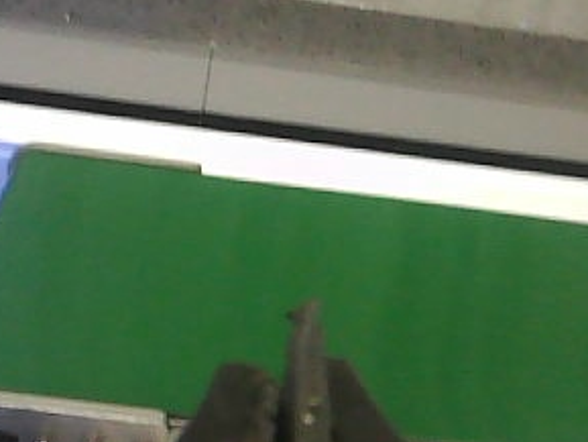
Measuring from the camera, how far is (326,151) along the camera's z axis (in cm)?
61.1

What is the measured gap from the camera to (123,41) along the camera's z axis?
58.2 cm

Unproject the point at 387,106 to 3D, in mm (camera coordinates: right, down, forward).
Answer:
(57, -70, 606)

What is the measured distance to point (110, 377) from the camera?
0.32 m

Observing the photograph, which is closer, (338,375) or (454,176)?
(338,375)

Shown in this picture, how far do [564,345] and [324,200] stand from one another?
0.12m

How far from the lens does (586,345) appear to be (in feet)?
1.22

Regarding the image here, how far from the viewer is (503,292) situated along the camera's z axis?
1.288ft

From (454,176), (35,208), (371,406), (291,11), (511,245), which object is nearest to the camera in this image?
(371,406)

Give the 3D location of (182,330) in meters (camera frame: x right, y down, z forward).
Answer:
(-0.039, 0.038, 0.344)

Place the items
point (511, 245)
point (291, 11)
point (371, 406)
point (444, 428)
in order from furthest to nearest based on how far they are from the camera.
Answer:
point (291, 11) > point (511, 245) > point (444, 428) > point (371, 406)

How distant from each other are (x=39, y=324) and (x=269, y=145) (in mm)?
295

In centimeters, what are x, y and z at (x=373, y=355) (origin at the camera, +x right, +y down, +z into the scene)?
(2.8, 4.7, 34.9)

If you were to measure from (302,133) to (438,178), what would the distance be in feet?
0.29

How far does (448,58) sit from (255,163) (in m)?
0.13

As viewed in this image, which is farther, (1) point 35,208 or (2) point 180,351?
(1) point 35,208

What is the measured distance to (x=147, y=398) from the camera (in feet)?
1.02

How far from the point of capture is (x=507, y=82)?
59.4 centimetres

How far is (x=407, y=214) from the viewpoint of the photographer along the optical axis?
433 millimetres

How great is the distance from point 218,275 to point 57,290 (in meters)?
0.06

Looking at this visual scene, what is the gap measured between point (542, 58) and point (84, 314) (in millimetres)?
350

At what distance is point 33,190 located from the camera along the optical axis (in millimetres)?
402

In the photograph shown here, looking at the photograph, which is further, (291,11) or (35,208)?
(291,11)
